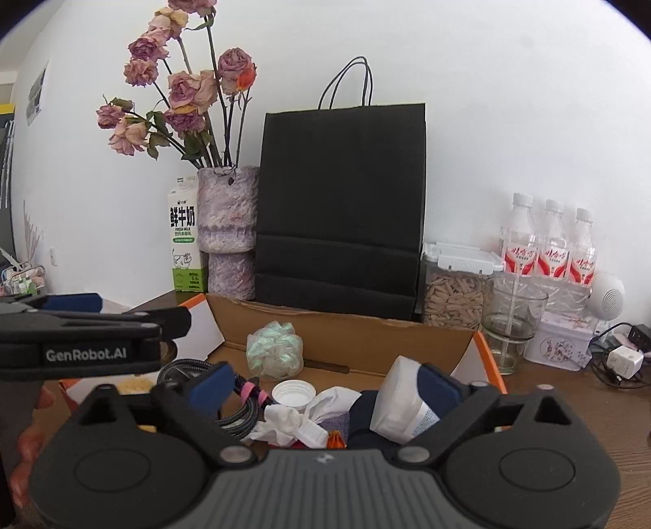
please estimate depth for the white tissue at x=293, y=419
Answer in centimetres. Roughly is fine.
Approx. 22 cm
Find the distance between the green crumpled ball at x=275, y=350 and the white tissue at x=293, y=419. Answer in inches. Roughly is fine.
Approx. 4 in
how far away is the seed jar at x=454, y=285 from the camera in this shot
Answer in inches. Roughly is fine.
Approx. 15 in
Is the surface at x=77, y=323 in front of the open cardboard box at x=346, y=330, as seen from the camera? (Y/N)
Y
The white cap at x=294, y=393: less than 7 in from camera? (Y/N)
N
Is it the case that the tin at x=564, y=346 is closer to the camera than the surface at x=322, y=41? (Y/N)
Y
